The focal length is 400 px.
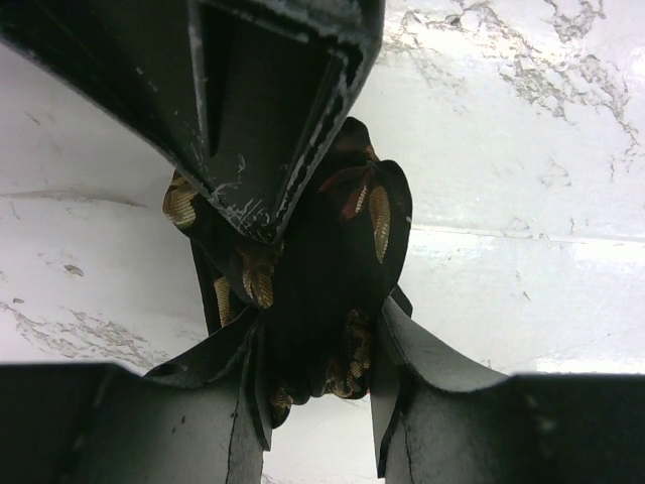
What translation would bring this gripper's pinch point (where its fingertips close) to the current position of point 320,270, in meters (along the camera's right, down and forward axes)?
(0.000, -0.011, -0.044)

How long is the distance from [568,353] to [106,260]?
0.690 ft

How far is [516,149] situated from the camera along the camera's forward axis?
15.3 centimetres

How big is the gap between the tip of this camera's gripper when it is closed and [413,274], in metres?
0.04

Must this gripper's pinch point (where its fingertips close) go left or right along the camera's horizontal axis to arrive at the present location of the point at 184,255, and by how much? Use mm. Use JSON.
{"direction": "left", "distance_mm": 56}

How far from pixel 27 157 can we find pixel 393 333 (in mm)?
143

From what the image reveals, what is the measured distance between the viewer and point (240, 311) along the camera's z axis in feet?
0.48

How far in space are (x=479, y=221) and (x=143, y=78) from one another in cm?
13.5

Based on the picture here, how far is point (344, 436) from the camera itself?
0.637ft

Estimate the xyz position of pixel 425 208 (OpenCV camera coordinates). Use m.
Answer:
(0.039, -0.014, 0.158)

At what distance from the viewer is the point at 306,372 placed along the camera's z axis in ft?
0.37

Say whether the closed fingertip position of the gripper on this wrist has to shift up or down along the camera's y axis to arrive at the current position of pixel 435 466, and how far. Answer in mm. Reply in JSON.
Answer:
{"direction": "down", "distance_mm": 17}

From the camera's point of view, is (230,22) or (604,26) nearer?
(230,22)

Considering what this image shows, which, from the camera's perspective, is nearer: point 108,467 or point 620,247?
point 108,467

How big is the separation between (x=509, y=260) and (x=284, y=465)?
0.15m

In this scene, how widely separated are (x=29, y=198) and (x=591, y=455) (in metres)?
0.18

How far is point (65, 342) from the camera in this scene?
0.549 feet

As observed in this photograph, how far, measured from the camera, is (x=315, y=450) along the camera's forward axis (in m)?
0.20

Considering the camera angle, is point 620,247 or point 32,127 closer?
point 32,127

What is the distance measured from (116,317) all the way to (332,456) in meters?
0.12

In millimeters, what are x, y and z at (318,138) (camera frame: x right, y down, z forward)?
(-2, -18, 69)

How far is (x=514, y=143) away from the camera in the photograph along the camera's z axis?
15.2 cm

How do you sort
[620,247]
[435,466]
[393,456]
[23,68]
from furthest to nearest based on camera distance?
[620,247] > [23,68] > [393,456] > [435,466]

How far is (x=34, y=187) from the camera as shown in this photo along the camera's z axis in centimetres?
14.5

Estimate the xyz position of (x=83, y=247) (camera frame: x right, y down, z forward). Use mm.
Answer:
(-96, 2, 154)

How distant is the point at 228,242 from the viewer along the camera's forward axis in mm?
110

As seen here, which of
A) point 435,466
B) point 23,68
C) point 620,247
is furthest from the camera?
point 620,247
